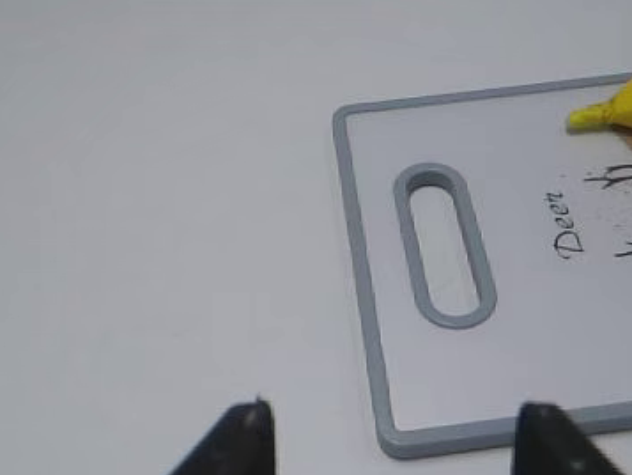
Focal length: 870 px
| point (370, 116) range from camera (cm) | 51.3 |
| line length point (218, 229) to point (370, 116) (cm) | 11.6 |
| point (218, 229) camera range (cm) | 47.1 |
| point (496, 116) depth (from camera) (cm) | 50.1 |
| true distance point (188, 146) to point (540, 243) (cm) | 21.4 |
| farther target (point (535, 472), point (261, 373)) | point (261, 373) |
